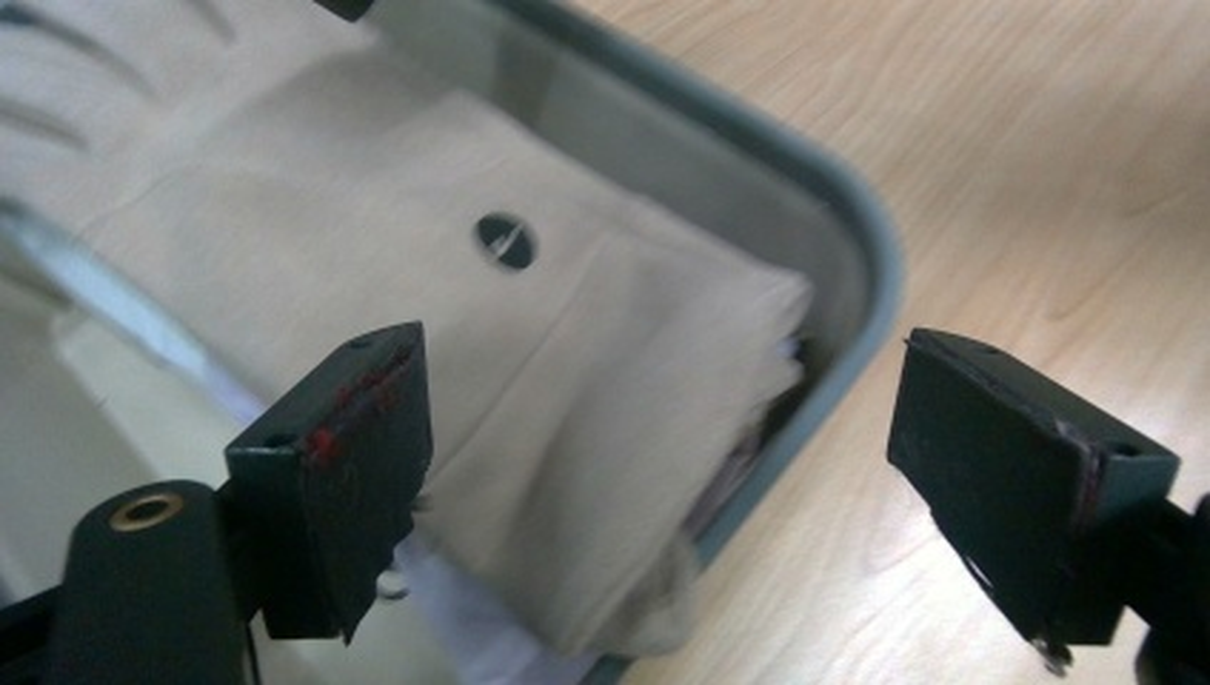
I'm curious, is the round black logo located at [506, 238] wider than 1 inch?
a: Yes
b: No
b: No

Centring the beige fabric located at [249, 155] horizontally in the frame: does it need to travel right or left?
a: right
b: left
a: right

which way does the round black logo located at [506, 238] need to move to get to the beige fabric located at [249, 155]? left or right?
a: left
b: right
a: left

